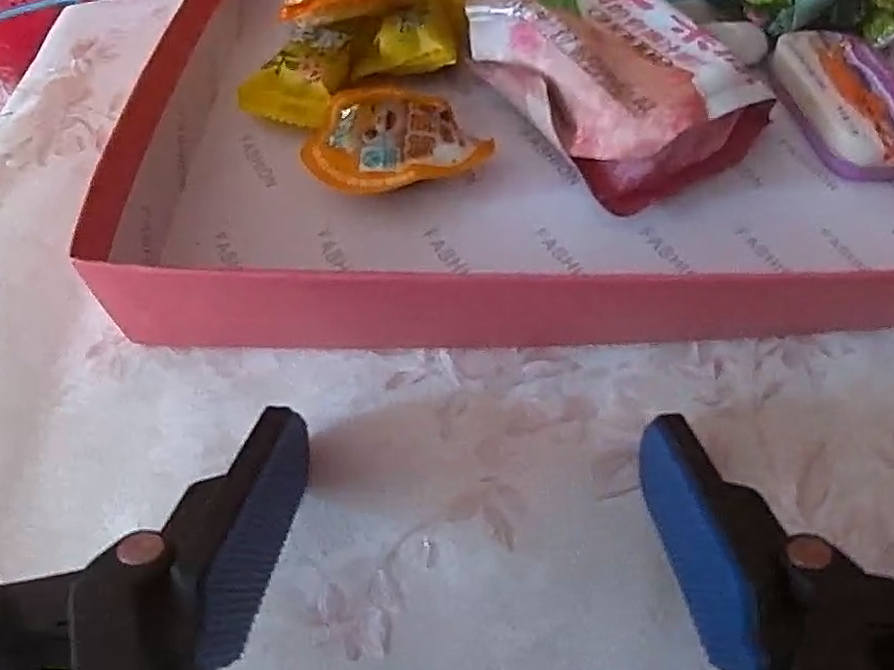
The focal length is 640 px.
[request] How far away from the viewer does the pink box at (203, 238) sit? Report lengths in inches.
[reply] 6 in
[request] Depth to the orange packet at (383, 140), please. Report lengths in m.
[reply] 0.15 m
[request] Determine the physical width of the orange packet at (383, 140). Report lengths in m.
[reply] 0.04 m
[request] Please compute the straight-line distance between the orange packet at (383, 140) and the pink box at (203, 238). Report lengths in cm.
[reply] 5 cm
